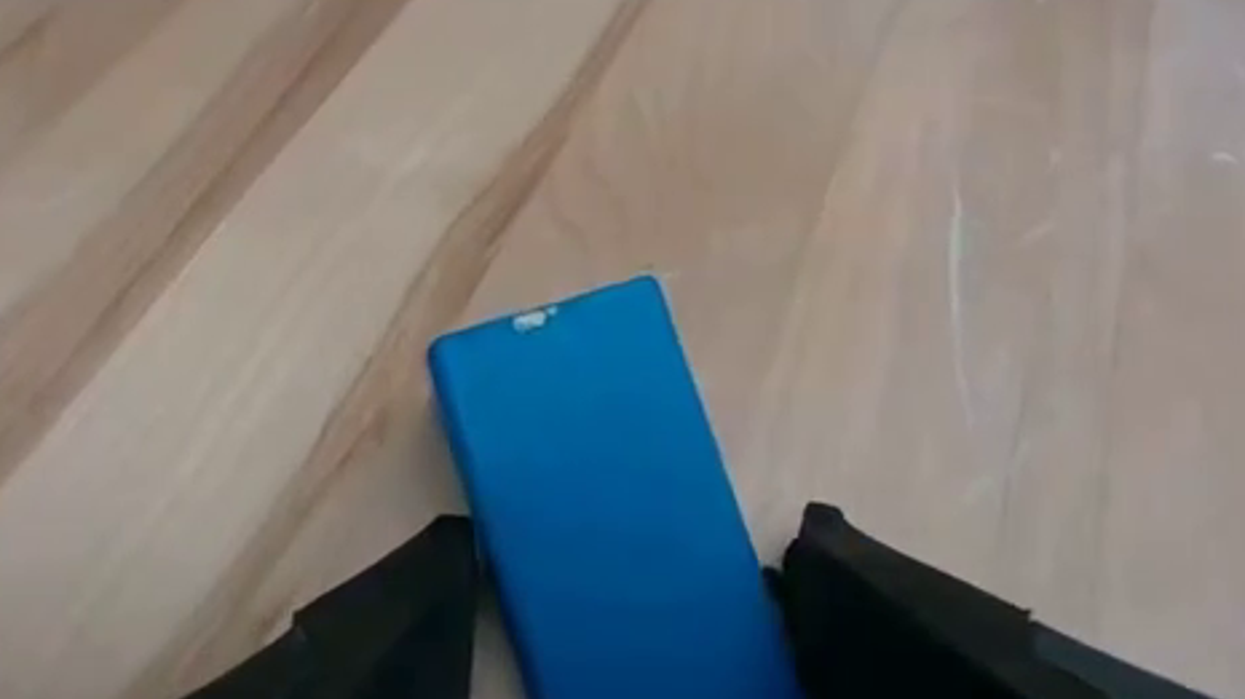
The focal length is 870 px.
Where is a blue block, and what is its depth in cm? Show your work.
Pixel: (601, 494)
Endpoints: (501, 599), (741, 522)
Span in pixels = √((741 - 501)² + (599 - 522)²) = 252 px
Physical span ≈ 2.8 cm
Depth = focal length · physical span / span in pixels = 870 · 2.8 / 252 = 9.7 cm
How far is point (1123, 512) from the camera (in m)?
0.110
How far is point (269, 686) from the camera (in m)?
0.063
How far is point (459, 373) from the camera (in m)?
0.099
